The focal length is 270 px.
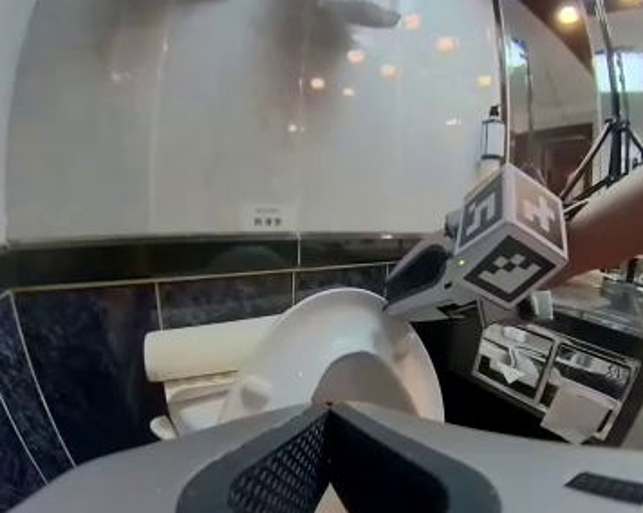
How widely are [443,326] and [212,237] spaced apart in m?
0.55

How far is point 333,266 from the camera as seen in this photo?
53.1cm

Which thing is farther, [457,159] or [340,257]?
[457,159]

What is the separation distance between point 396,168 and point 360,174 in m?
0.10

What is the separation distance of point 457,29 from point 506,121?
1.112 ft

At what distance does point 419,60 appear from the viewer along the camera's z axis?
551 millimetres

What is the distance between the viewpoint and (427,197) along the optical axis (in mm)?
631

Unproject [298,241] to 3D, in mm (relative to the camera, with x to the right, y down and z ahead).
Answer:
(-40, -27, 483)

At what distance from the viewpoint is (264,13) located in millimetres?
372

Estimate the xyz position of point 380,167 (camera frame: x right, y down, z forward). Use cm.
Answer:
(12.1, -18.6, 54.5)

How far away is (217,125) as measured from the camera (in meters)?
0.38

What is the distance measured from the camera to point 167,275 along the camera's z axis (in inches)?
15.16

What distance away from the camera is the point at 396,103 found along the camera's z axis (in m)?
0.54

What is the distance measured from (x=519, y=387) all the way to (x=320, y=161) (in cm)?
59.5

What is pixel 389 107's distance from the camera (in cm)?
53.0

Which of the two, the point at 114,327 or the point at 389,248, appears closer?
the point at 114,327

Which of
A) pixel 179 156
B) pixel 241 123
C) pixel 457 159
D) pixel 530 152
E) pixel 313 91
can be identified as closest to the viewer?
pixel 179 156

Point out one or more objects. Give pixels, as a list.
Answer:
- raised seat (322, 345)
